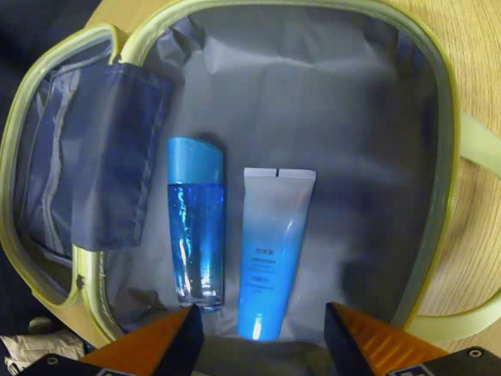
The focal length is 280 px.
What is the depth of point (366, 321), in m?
0.112
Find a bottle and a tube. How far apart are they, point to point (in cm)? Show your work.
Bottle: at (195, 158), depth ~ 18.7 cm
Tube: at (275, 187), depth ~ 18.6 cm
Gap in the image plane ~ 5.9 cm
Depth gap = 18.7 - 18.6 = 0.1 cm
Straight-line distance = sqrt(gap in the image plane**2 + depth gap**2) = sqrt(5.9**2 + 0.1**2) = 5.9 cm
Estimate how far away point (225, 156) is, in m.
0.208
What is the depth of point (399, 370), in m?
0.062
